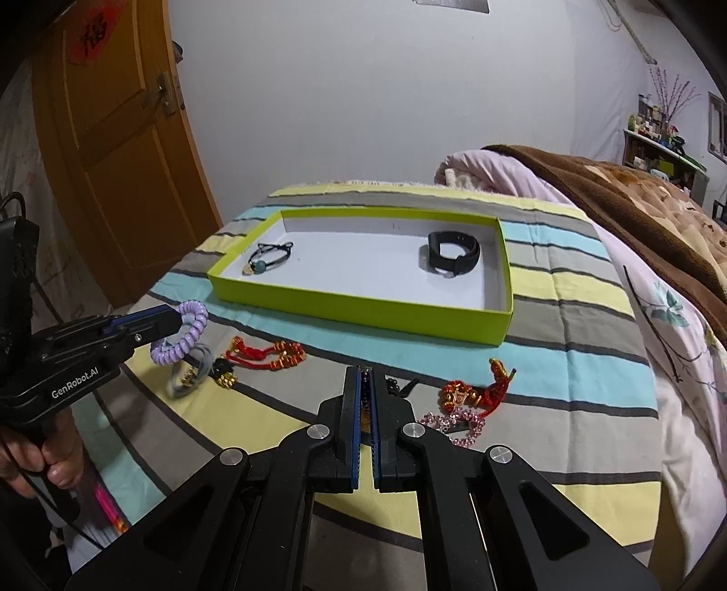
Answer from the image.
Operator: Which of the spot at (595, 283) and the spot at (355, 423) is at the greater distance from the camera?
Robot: spot at (595, 283)
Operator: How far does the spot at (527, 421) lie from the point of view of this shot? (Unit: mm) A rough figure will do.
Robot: 143
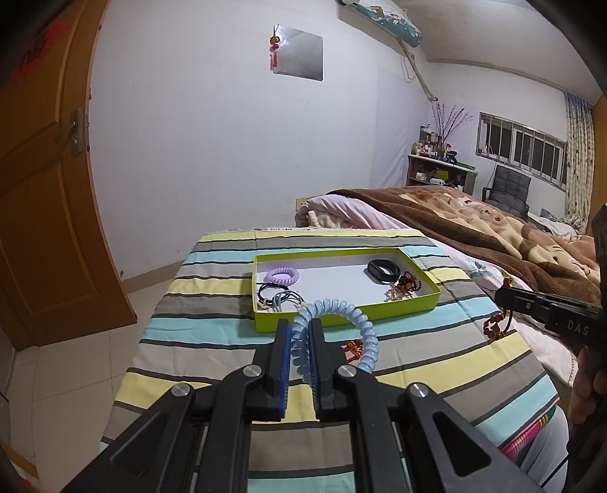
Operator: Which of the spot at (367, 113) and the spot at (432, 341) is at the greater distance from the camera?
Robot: spot at (367, 113)
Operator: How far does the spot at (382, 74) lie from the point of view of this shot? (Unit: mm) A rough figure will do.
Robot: 1491
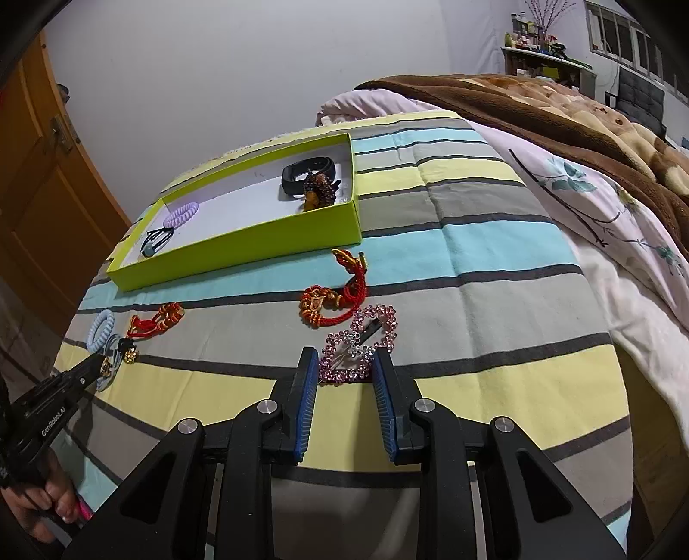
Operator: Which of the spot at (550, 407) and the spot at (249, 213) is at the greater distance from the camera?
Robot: spot at (249, 213)
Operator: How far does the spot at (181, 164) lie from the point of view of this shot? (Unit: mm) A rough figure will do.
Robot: 1022
